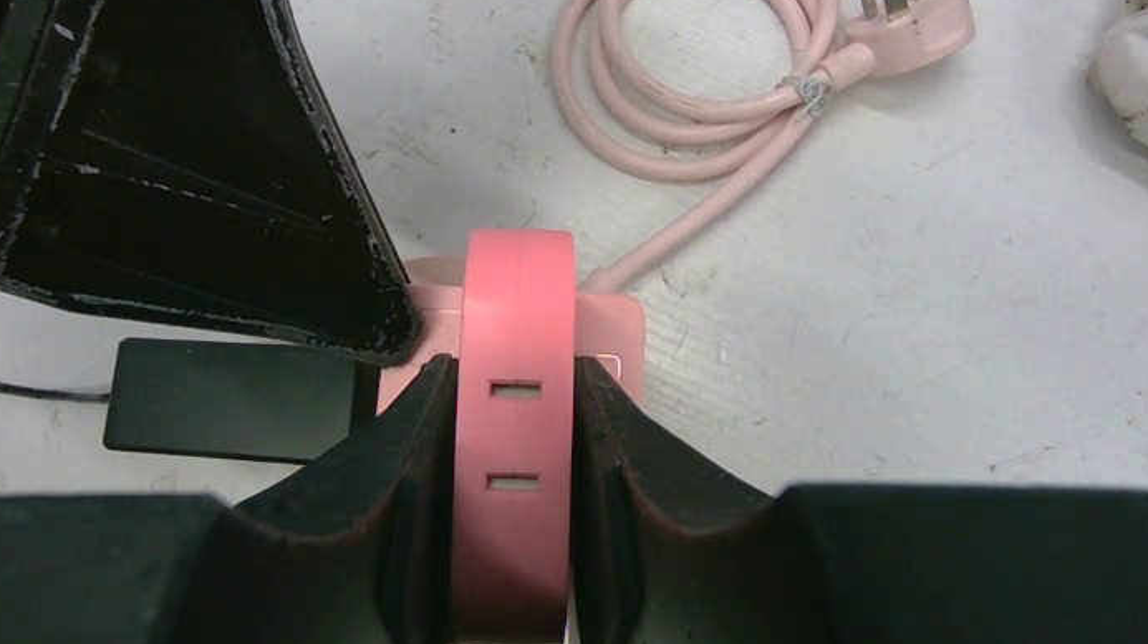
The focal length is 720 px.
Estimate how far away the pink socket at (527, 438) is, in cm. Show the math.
Actual size ≈ 1.6 cm
Endpoints: (456, 436), (570, 440)
Apparent size = √((570 − 456)² + (440 − 436)²) = 114 px
Distance from the camera = focal length × actual size ÷ apparent size = 720 × 1.6 ÷ 114 = 10.1 cm
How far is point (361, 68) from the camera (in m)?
0.28
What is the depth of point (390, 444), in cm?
9.3
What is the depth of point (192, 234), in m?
0.13
